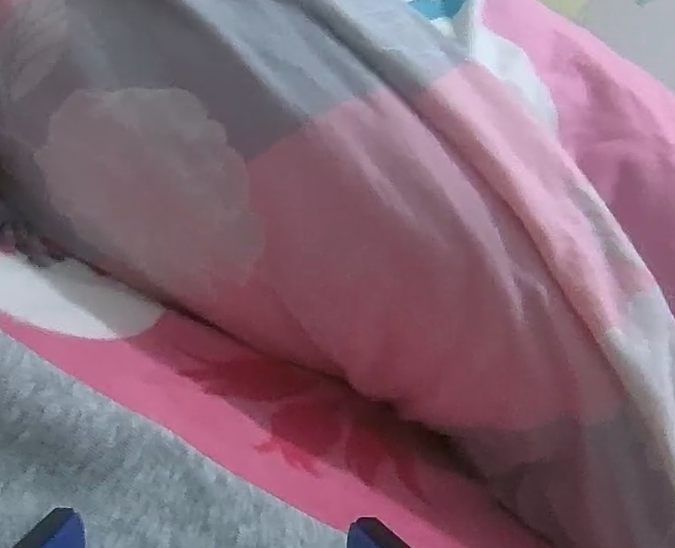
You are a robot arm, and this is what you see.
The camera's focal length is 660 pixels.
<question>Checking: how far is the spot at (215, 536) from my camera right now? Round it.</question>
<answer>7 in.</answer>
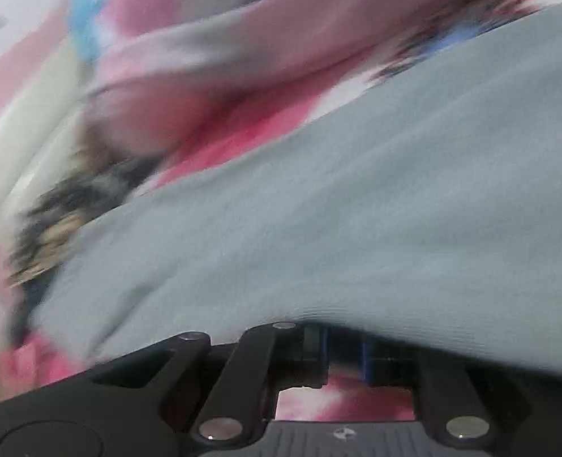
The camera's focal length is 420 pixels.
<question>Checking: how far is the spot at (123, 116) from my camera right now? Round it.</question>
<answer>23 in.</answer>
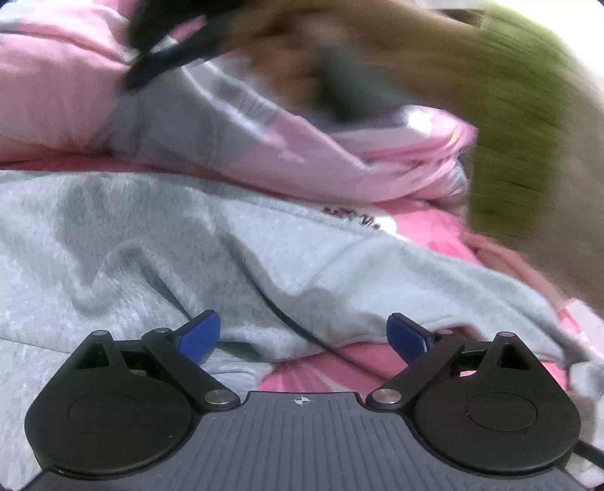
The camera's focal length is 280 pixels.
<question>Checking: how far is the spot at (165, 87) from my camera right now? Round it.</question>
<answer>8 in.</answer>
